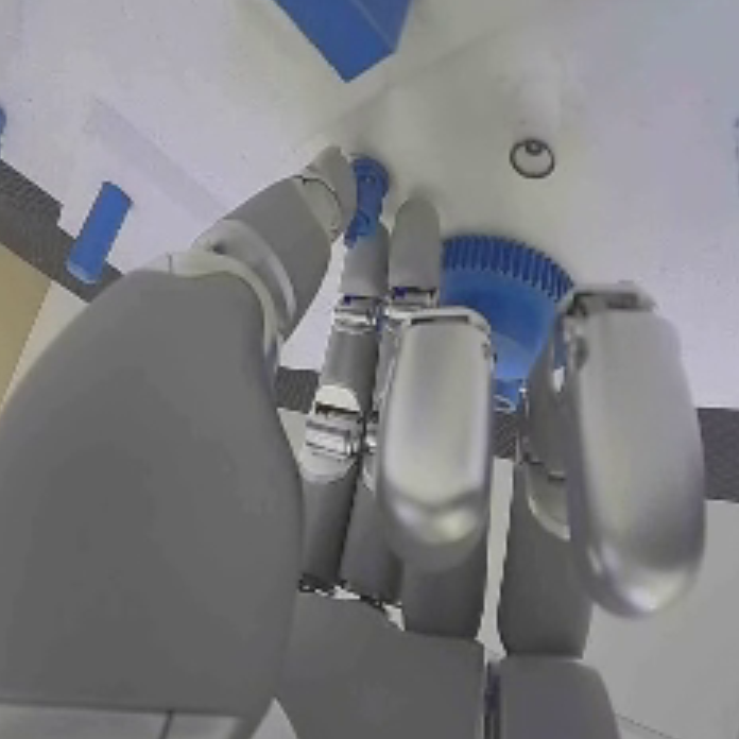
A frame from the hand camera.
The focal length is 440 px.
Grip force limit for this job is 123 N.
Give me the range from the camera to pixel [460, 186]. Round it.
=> Approximately 0.12 metres
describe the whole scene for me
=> A grey and silver multi-fingered robot hand fills most of the lower frame, reaching over a pale work surface. A small blue part is by the thumb and fingertips, and a larger blue toothed part sits partly hidden behind the fingers. There are other blue pieces toward the left and top, plus a small dark ring on the surface.
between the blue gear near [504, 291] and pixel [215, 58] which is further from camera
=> The blue gear near [504, 291]
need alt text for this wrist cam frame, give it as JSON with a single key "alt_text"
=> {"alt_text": "Wrist camera view of a grey robotic hand reaching over a pale surface with several blue parts on it."}
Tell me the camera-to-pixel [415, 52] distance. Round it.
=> Approximately 0.08 metres
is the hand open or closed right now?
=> It's partly closed, with two fingers curled in and the thumb and the other two fingers reaching forward.
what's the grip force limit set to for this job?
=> The grip force limit is 123 N.
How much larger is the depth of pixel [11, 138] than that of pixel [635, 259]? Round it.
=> Approximately 0.06 metres
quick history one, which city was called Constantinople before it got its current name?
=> Istanbul was formerly called Constantinople.
